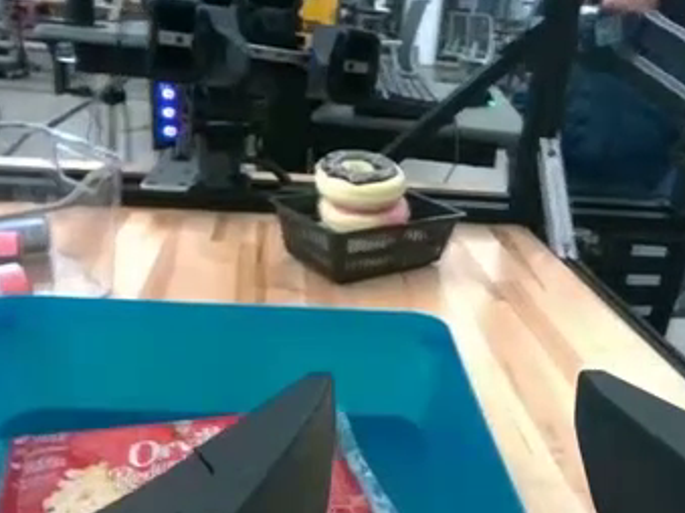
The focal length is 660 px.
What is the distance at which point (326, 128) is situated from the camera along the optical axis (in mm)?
1025

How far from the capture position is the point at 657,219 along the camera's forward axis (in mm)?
790

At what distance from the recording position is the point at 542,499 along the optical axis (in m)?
0.333

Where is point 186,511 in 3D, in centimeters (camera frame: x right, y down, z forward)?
(-1.4, 2.4, 6.2)

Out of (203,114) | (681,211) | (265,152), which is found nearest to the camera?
(203,114)

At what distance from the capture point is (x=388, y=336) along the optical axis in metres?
0.380

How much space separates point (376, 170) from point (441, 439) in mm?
303

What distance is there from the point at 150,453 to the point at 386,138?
75.6 centimetres

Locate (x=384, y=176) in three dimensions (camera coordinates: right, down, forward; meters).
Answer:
(0.039, -0.071, 0.587)

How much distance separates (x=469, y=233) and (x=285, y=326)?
0.417m

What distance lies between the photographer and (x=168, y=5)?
1.693 feet

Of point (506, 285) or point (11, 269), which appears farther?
point (506, 285)

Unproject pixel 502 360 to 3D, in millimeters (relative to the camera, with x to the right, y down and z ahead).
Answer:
(118, 77, 472)

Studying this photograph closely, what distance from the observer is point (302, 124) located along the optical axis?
1029mm

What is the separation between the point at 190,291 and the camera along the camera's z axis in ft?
1.793

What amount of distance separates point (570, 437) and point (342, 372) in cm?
14.6

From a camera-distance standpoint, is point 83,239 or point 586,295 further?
point 586,295

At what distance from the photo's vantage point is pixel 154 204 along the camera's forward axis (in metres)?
0.739

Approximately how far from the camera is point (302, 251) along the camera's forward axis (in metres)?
0.610

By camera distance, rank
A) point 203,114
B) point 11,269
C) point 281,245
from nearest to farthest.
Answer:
point 11,269, point 281,245, point 203,114

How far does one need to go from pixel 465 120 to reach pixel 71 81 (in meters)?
0.654

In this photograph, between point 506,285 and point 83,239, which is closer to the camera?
point 83,239

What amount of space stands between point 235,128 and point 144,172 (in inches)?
5.39
